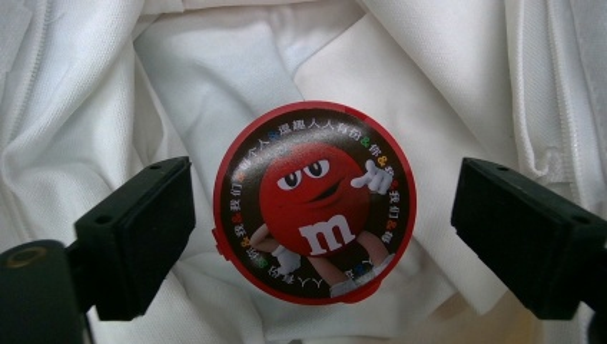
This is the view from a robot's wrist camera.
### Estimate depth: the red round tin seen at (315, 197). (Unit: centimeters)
9.3

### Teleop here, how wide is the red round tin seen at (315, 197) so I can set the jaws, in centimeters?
6.2

